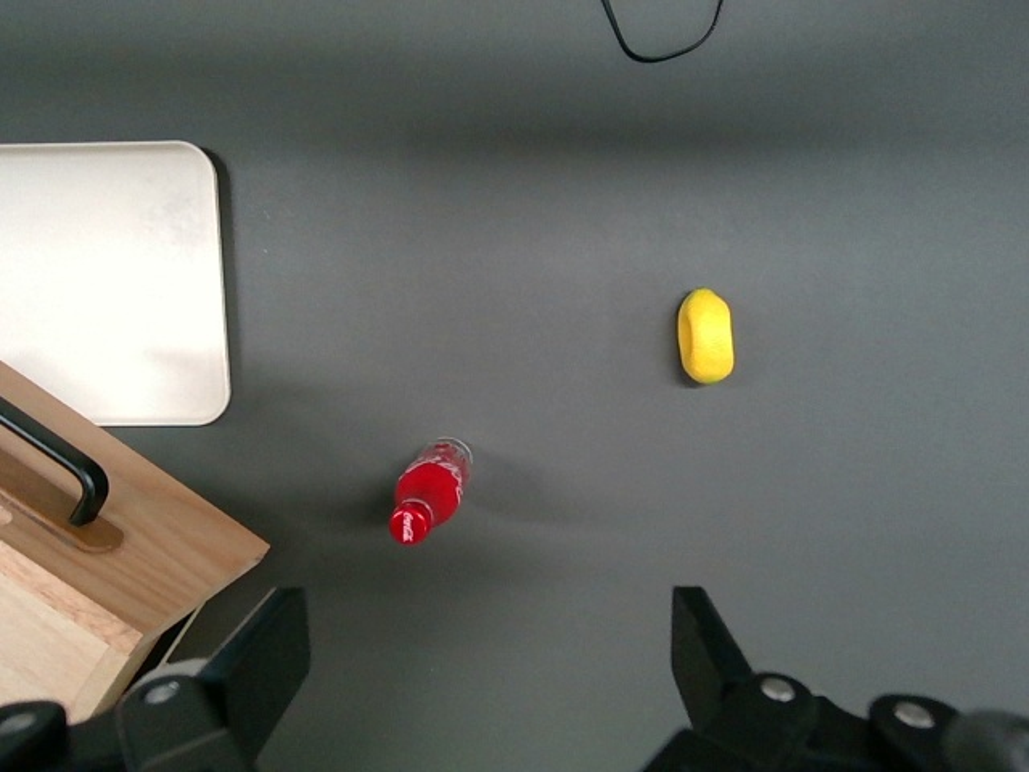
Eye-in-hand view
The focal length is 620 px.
Please identify which of the lemon near (706,335) and the red bottle near (430,491) is nearest the camera. The red bottle
The lemon near (706,335) — how wide is it in reality? Roughly is fine. ~0.05 m
longest dimension the lemon near (706,335)
Roughly is fine. ~0.09 m
How far back from the lens is the handle near (90,478)? Roughly is fine. ~0.34 m
